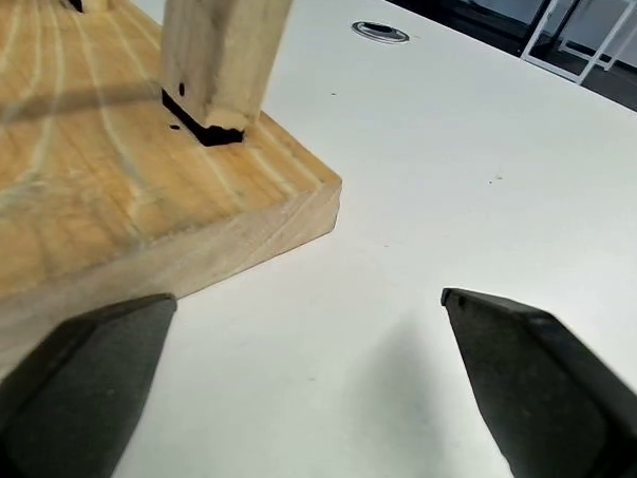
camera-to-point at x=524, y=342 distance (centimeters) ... 6
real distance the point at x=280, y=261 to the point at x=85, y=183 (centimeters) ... 7
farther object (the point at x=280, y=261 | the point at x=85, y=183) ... point at x=280, y=261
